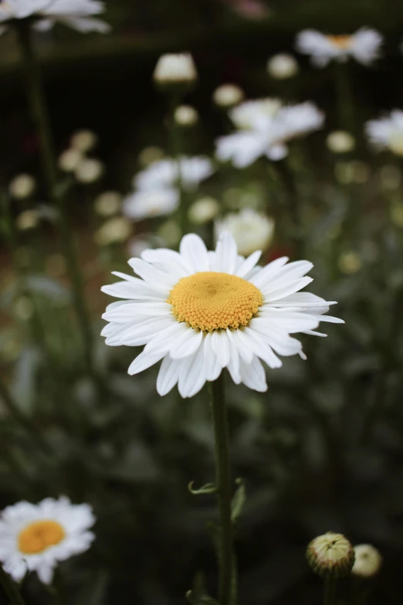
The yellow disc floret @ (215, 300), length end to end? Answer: 27 mm
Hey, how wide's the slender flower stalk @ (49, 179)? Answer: 4 mm
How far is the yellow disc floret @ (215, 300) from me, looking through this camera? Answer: 238 mm
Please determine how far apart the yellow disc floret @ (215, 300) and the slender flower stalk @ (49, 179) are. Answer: 170 mm
